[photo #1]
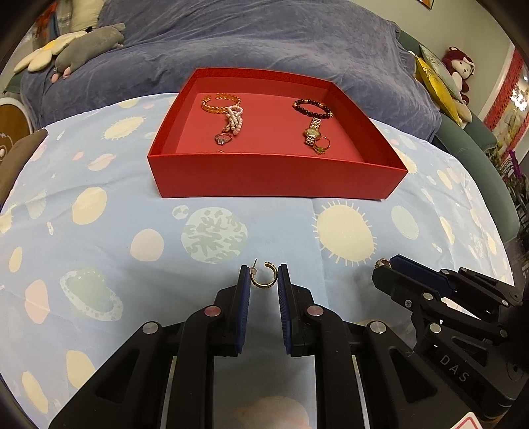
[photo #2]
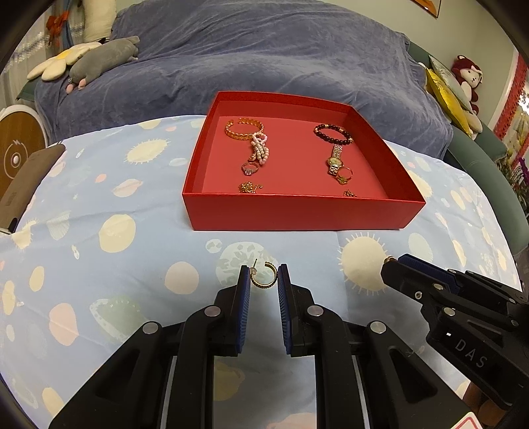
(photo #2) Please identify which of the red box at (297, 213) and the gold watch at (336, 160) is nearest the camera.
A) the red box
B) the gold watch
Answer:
A
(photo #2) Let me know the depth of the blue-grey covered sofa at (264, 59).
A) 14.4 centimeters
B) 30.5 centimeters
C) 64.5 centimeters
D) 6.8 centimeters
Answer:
C
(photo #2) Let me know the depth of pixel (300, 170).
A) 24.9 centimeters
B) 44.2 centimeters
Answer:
A
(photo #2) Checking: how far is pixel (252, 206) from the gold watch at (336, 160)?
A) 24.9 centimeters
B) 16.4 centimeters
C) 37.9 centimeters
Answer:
B
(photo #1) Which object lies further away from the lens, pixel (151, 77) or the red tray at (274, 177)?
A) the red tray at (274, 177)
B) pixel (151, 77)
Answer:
B
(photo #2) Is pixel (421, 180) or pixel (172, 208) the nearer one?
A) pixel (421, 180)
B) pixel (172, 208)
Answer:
B
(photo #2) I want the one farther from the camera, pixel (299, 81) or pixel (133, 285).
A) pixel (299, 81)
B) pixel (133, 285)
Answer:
A
